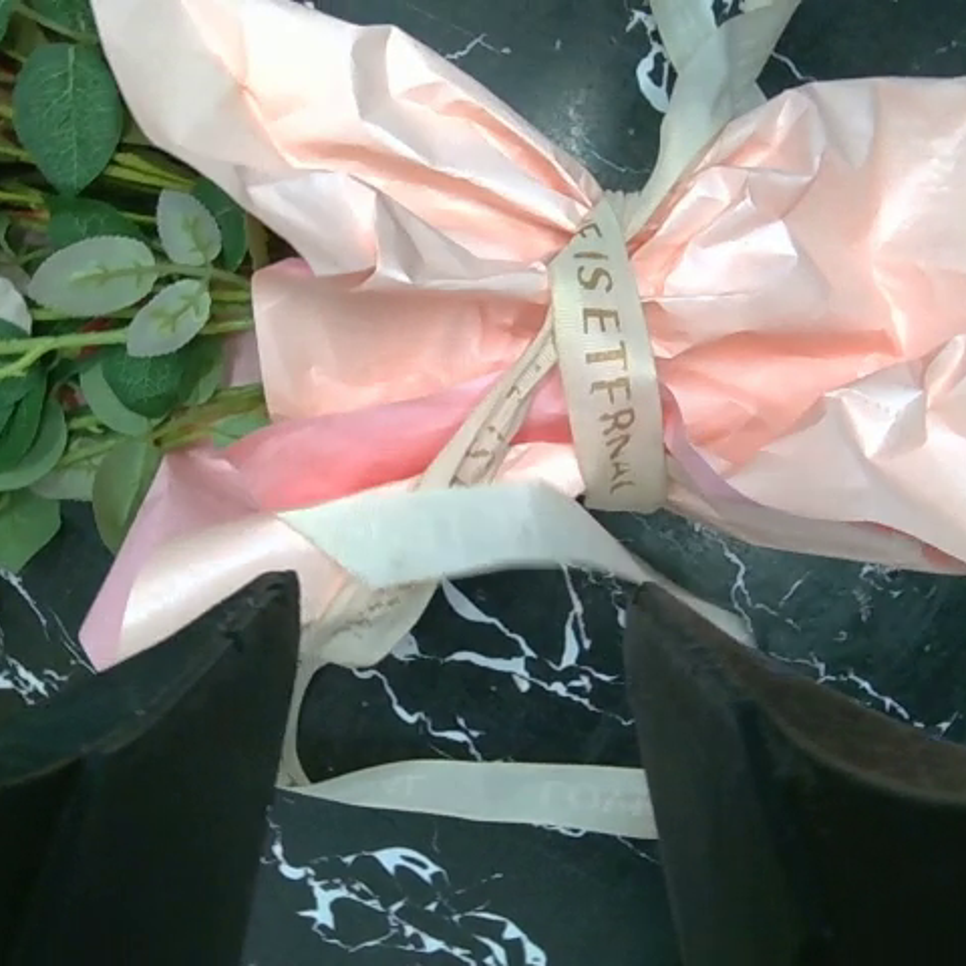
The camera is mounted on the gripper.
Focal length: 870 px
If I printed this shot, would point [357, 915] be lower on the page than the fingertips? yes
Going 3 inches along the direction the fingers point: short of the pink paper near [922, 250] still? yes
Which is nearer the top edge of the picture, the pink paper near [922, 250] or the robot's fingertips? the pink paper near [922, 250]
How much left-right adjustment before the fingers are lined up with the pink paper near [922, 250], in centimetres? right 13.6 centimetres
